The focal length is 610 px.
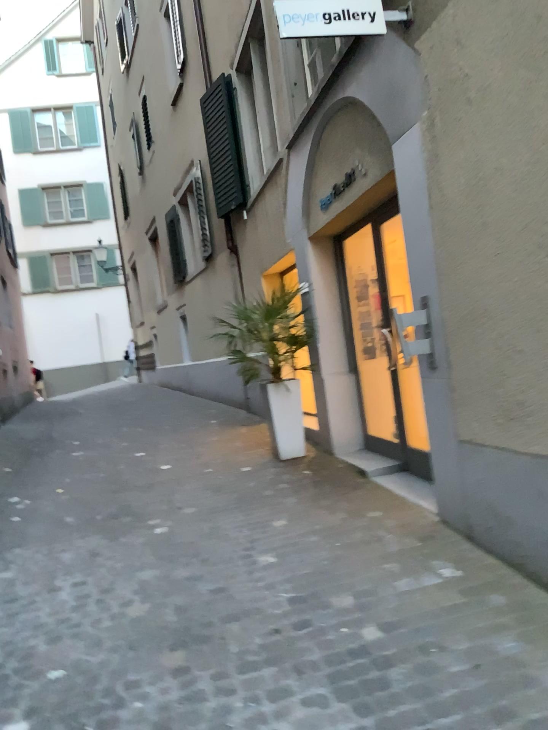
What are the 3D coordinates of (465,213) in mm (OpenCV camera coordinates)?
(885, -659, 2795)

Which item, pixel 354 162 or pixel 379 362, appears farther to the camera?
pixel 379 362

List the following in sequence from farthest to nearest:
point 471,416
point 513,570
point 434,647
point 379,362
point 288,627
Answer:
point 379,362 > point 471,416 > point 513,570 > point 288,627 > point 434,647

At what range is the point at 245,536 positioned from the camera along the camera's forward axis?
11.9 ft

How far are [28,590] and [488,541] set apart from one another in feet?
7.76

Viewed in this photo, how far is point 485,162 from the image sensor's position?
259cm

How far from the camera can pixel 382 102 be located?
3.49m

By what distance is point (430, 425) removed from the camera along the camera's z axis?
3.42 metres

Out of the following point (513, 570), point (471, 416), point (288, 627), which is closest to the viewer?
point (288, 627)

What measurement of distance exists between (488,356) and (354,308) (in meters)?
2.20

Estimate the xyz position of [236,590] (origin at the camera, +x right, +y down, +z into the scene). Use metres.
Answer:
(-0.17, 1.12, 2.91)

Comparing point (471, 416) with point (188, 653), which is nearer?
point (188, 653)

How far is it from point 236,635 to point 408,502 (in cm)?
181

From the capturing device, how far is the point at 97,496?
4.93 m

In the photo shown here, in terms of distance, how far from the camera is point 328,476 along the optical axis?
4766 millimetres

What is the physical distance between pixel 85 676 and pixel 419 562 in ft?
5.29

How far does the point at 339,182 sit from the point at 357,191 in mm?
420

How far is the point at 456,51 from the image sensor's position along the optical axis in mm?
2723

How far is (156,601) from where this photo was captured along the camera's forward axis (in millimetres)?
2881

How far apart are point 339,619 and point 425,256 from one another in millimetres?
1869

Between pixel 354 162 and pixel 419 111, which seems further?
pixel 354 162

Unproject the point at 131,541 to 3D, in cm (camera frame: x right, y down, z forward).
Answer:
(-88, 114, 376)

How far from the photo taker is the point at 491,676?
2066mm
